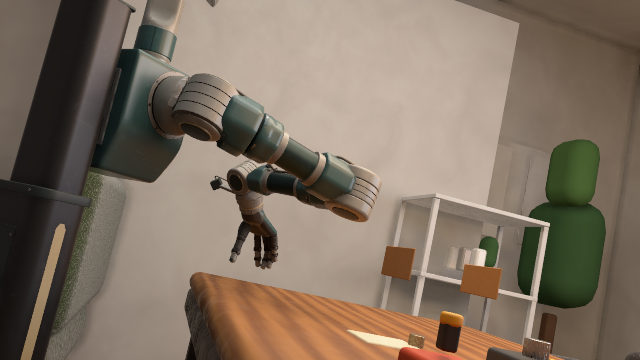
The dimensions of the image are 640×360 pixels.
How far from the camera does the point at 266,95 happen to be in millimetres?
3200

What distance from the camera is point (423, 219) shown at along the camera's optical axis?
3.392 metres

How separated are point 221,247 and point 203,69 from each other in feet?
3.170

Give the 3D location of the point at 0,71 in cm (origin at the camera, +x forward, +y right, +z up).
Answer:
(354.1, -196.5, 66.7)

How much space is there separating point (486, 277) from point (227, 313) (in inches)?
21.07

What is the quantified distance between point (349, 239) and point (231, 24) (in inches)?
53.81

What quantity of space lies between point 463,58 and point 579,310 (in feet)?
7.571

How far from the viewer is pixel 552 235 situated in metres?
3.745

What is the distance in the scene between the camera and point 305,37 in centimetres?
328.4

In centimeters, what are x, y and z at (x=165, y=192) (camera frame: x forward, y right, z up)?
(302.1, -81.1, -6.6)

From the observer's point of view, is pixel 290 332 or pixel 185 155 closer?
pixel 290 332

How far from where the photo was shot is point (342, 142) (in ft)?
10.814

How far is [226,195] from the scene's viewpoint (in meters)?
3.102

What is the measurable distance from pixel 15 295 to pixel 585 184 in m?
3.476

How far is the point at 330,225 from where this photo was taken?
324.1 centimetres

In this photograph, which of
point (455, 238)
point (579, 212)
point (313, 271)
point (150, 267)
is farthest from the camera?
point (579, 212)

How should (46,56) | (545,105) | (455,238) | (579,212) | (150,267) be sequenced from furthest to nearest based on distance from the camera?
1. (545,105)
2. (579,212)
3. (455,238)
4. (150,267)
5. (46,56)

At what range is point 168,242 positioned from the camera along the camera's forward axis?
300.6cm

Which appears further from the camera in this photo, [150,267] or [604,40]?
[604,40]

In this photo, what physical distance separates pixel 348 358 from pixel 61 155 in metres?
0.577

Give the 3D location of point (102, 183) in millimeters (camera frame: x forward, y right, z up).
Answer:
(1877, -709, -11)

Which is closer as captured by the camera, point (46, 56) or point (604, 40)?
point (46, 56)

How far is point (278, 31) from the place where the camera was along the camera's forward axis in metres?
3.245
